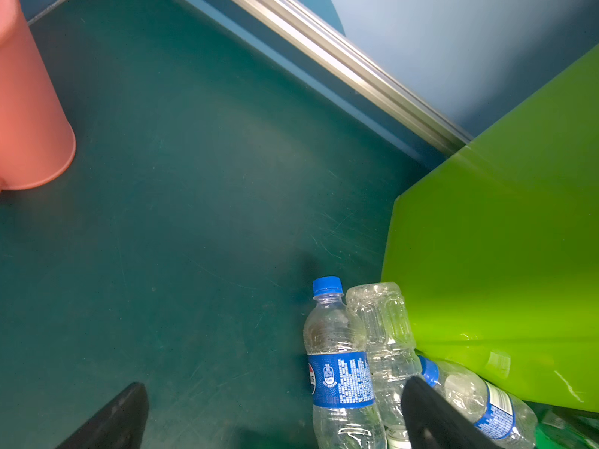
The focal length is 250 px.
For this image, is the camera closer to the surface at x=567, y=17 or not, when compared with the surface at x=272, y=272? (yes/no)
=> no
For this image, is the camera closer to the surface at x=83, y=302 or not, when compared with the surface at x=380, y=24? (yes/no)
=> yes
Could you tell me how far apart the surface at x=77, y=100 and the surface at x=567, y=17 really are? Use centimeters.
=> Around 53.0 centimeters.
Estimate the camera's range to the surface at x=425, y=314. Use centimeters.
=> Looks like 26.9 centimeters.
For the log: distance between the surface at x=425, y=314 and the surface at x=380, y=24? Use centimeters.
=> ~34.3 centimeters
Please tell me the depth of the surface at x=354, y=314 as seen from the camera. Use centimeters.
=> Roughly 25.6 centimeters.
